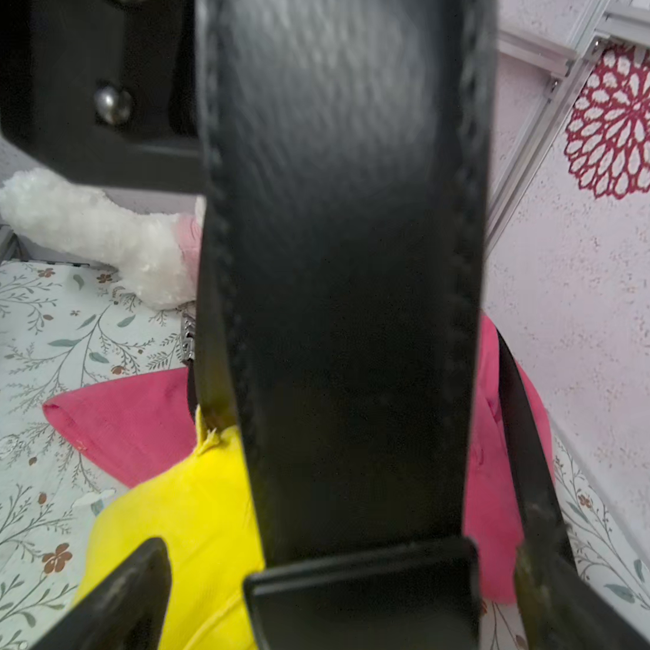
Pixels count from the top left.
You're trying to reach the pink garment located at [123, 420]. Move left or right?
left
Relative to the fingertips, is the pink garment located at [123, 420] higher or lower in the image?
higher
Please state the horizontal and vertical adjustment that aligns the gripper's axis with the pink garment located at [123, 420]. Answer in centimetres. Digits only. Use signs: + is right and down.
(-21.3, 14.5)
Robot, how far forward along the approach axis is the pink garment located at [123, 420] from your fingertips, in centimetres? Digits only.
23.8
